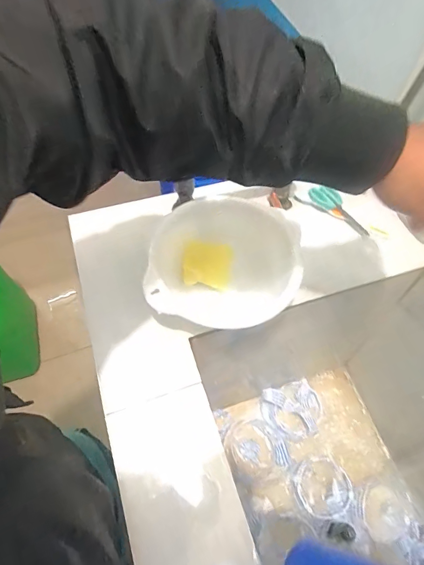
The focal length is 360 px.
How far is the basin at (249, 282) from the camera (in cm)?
51.7
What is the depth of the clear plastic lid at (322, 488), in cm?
77.3
